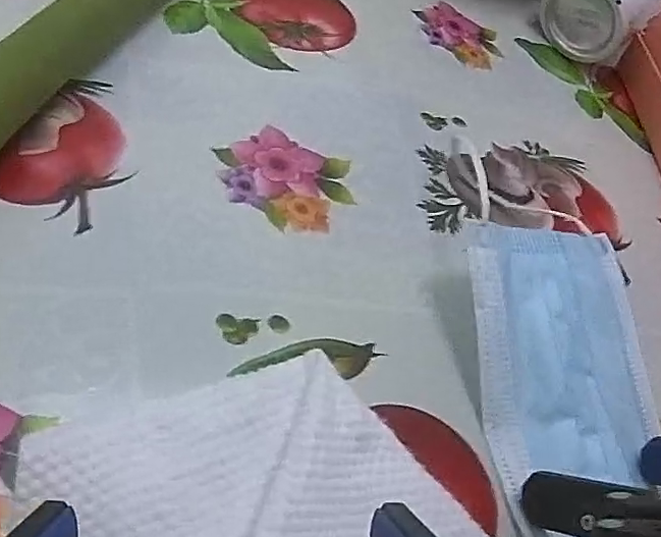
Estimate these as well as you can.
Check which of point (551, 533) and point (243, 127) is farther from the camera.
point (243, 127)
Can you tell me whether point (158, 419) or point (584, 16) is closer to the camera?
point (158, 419)
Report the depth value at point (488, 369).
0.288 m
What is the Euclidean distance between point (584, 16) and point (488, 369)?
0.290 m
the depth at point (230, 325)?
0.258 m
